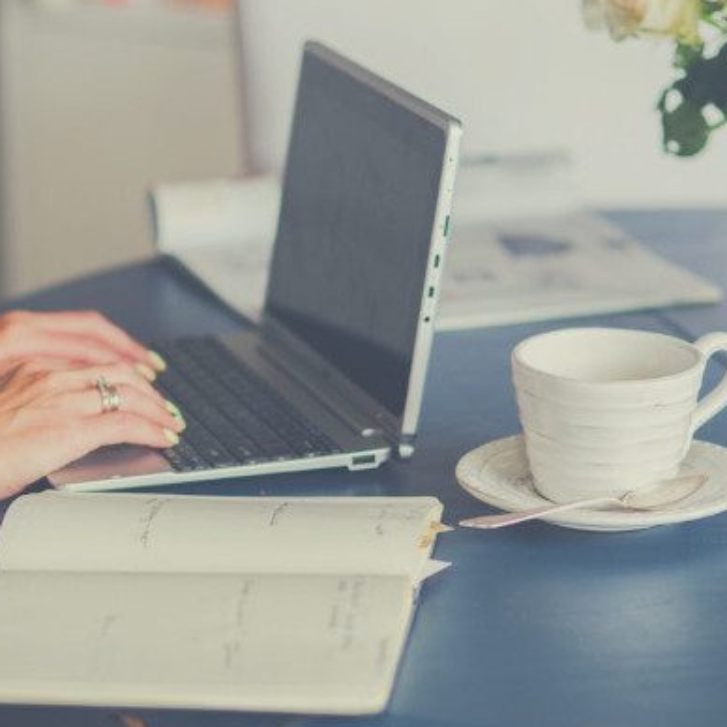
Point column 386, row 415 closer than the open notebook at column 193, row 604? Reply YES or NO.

NO.

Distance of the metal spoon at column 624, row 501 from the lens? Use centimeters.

Somewhere near 115.1cm.

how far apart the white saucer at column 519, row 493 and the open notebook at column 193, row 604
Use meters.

~0.201m

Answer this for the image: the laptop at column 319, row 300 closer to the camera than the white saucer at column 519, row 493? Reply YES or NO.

NO.

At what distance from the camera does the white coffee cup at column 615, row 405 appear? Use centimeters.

That's 112.6cm.

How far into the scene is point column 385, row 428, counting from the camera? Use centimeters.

Approximately 126.7cm.

